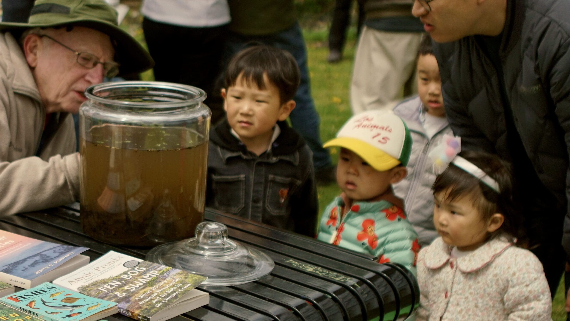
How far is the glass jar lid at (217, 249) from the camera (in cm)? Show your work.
Endpoints: (146, 257), (273, 265)
Actual span ≈ 26.9 cm
Apparent span = √((273 − 146)² + (265 − 257)²) = 127 px
Focal length ≈ 920 px
Depth = focal length × actual span / apparent span = 920 × 26.9 / 127 = 194.9 cm
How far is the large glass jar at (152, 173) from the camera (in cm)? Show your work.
Endpoints: (144, 82), (144, 245)
Actual span ≈ 35.5 cm
Apparent span = 245 − 82 = 163 px
Depth = focal length × actual span / apparent span = 920 × 35.5 / 163 = 200.4 cm
